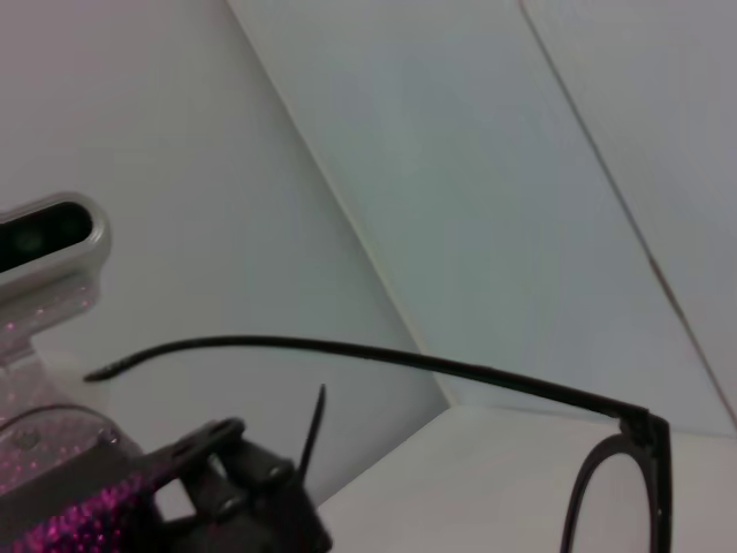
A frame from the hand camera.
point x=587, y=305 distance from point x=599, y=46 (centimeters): 21.1
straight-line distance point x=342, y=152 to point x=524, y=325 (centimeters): 27.4
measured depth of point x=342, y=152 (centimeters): 75.3
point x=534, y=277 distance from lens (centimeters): 58.8
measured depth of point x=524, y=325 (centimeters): 63.9
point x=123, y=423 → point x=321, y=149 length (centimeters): 35.7
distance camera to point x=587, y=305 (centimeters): 55.1
